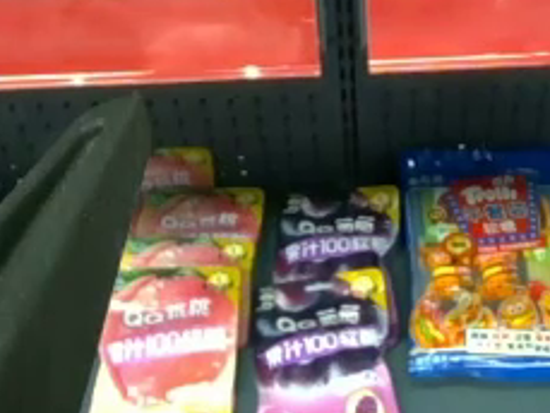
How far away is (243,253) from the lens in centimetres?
69.8

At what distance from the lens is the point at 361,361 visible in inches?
24.41

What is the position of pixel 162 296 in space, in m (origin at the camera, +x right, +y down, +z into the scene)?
(-0.087, 0.073, 0.664)

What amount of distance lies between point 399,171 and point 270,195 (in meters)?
0.129

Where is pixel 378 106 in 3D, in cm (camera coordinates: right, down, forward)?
(9.9, -9.2, 71.6)

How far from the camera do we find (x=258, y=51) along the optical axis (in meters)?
0.298

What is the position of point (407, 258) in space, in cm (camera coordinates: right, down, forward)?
(12.1, 4.7, 68.9)

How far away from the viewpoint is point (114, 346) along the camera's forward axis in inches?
25.27

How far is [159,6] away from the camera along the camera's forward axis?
29.6cm

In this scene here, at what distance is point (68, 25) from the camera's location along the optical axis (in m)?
0.304

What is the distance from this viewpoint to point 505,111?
0.715 m

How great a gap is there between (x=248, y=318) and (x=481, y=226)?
0.215 metres

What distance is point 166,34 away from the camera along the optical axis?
0.984ft

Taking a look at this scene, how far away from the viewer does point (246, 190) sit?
2.508 ft

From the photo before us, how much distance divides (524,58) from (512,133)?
18.38 inches
